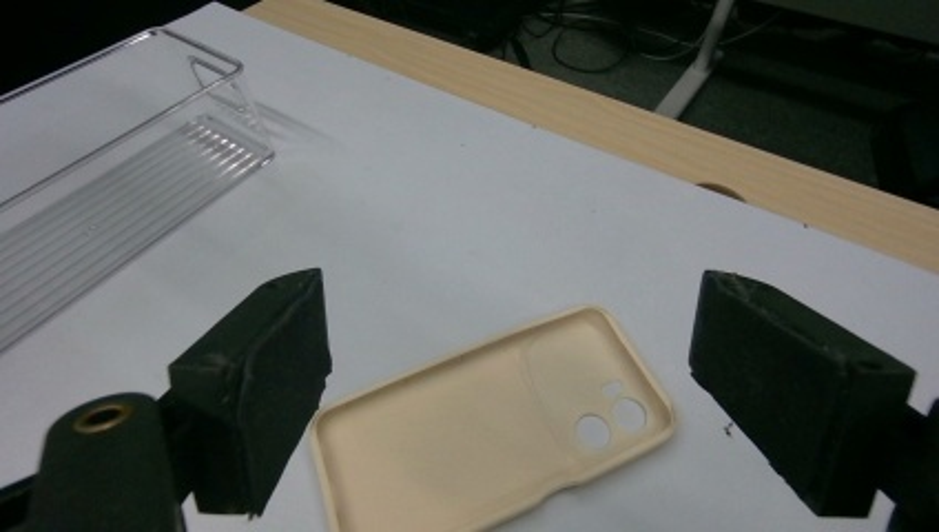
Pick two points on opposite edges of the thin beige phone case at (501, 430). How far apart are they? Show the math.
True size: about 16.9 cm
Edges: (327, 501), (647, 371)
Size in the image = sqrt((647 - 327)^2 + (501 - 371)^2) = 345 px
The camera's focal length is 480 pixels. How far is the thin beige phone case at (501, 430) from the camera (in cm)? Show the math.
Distance = focal length * true size / size in the image = 480 * 16.9 / 345 = 23.5 cm
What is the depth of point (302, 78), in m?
0.429
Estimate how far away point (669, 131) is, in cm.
40.8
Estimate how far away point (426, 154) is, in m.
0.365
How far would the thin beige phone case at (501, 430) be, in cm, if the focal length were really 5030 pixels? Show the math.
Distance = focal length * true size / size in the image = 5030 * 16.9 / 345 = 246.4 cm
